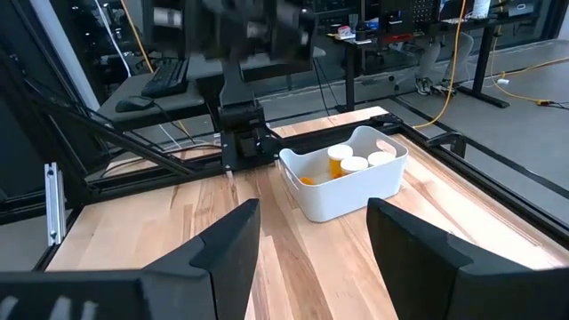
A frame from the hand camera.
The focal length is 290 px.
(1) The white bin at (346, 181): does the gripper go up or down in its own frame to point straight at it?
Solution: Down.
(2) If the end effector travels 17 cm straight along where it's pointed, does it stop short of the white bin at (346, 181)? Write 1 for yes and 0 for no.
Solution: 1
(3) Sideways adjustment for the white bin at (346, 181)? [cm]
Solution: Right by 7.2 cm.
